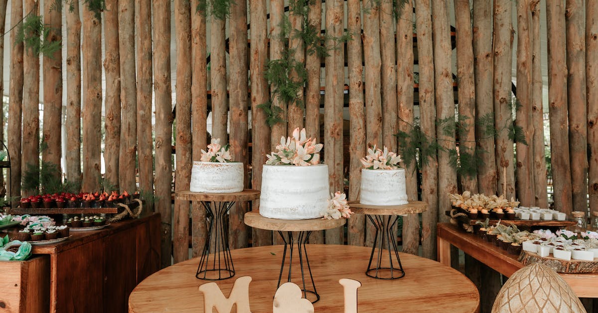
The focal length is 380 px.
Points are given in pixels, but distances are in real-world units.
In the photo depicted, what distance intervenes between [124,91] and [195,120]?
2.35ft

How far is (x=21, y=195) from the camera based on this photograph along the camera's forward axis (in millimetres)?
3506

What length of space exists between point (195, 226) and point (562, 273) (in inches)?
103

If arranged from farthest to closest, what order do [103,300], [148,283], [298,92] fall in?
[298,92]
[103,300]
[148,283]

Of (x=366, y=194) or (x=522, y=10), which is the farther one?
(x=522, y=10)

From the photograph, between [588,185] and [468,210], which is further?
[588,185]

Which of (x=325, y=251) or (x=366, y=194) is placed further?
(x=325, y=251)

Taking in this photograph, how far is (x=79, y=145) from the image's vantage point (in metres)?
3.54

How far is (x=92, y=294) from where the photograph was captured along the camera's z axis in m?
2.34

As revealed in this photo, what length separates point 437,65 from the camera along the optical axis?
327cm

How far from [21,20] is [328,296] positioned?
3.75 meters

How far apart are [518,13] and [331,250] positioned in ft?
8.57

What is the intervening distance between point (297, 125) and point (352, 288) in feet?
7.67

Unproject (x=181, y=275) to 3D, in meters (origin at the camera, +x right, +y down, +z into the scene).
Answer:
(-0.64, 0.65, 2.09)

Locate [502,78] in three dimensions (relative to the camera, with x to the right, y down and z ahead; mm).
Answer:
(1734, -662, 3240)

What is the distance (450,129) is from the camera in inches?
126

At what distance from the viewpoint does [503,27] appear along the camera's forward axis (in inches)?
128

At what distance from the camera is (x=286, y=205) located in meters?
1.60

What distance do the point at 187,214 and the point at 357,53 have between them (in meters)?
2.03

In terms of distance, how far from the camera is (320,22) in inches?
130

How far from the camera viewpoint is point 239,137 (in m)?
3.32

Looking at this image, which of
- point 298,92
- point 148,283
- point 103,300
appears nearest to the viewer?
point 148,283

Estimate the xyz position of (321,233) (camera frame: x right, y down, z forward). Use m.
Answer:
(0.19, 0.67, 3.32)
